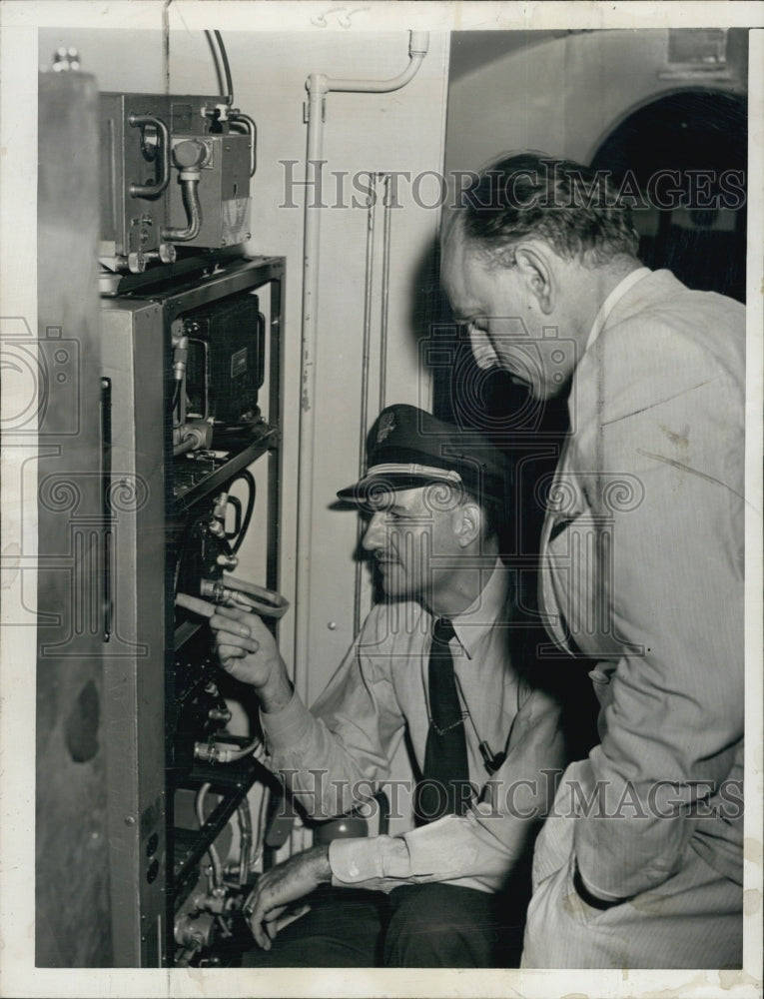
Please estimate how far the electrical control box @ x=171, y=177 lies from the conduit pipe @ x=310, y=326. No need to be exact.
1 ft
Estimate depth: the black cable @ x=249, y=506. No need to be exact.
7 ft
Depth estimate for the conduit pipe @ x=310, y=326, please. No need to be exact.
7 ft
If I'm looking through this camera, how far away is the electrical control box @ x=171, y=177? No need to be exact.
6 ft
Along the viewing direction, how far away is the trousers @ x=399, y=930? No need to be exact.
6 ft
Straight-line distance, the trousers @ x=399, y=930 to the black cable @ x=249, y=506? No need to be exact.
2 ft
